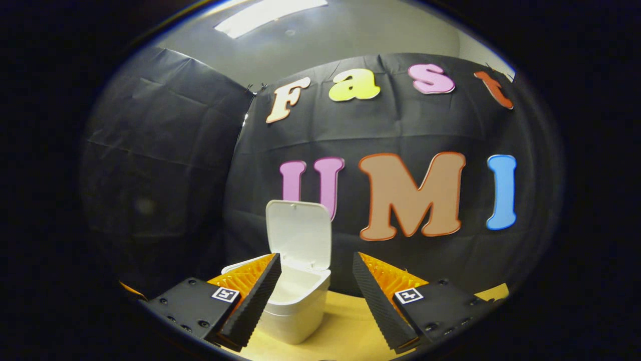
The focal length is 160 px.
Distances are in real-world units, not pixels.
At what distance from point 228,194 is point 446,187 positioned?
112.2 cm

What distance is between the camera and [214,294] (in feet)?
0.20

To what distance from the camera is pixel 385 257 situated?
48.4 cm

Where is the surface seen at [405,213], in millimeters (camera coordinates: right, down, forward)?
(279, 63, 464)

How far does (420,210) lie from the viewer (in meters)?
0.44

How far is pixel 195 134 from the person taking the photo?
65.6cm

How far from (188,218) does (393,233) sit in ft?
3.21

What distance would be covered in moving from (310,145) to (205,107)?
72.0 centimetres

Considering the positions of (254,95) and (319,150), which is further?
(254,95)

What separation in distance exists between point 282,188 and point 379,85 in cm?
68.6

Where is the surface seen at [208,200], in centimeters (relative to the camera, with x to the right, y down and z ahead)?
(-63.9, 2.9, 82.5)

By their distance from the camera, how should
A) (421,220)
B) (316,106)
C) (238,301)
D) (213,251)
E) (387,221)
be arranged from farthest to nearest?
(213,251), (316,106), (387,221), (421,220), (238,301)

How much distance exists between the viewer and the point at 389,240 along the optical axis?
1.592 feet

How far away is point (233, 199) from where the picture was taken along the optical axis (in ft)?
3.02

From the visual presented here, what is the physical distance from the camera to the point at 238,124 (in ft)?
3.14

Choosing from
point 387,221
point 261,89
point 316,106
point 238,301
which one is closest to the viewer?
point 238,301

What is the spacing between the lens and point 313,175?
0.65 metres

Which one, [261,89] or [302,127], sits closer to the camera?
[302,127]

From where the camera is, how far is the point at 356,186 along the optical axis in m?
0.56

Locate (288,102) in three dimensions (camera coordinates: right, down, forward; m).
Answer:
(-0.165, -0.616, 0.811)

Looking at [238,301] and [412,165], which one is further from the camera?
[412,165]

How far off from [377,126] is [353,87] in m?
0.28

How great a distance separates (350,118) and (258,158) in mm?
530
